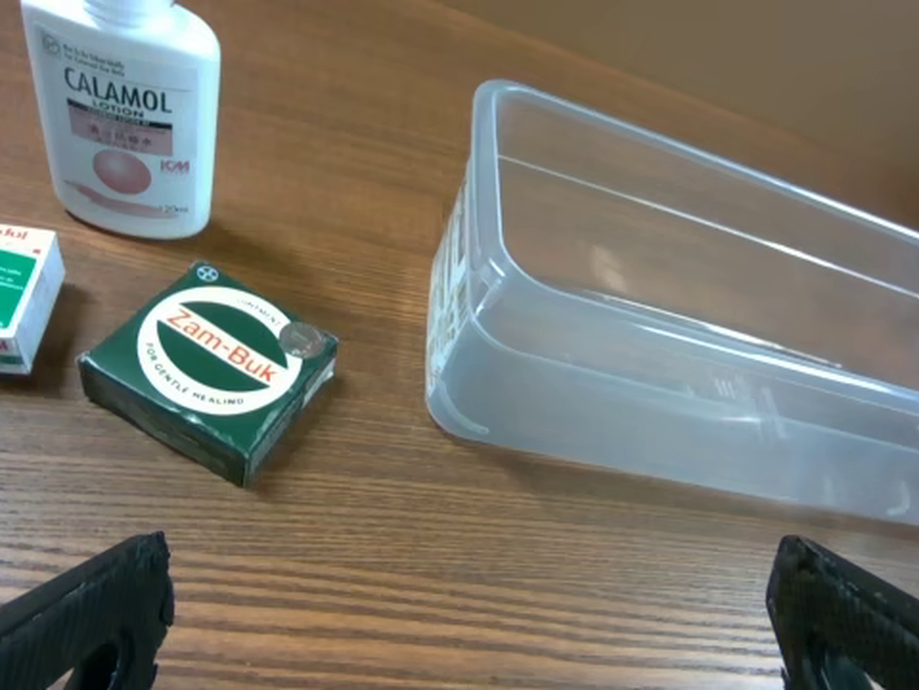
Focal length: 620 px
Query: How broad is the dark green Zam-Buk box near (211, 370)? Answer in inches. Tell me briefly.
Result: Around 2.6 inches across.
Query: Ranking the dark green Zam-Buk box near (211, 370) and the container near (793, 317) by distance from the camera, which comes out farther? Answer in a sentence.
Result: The container is more distant.
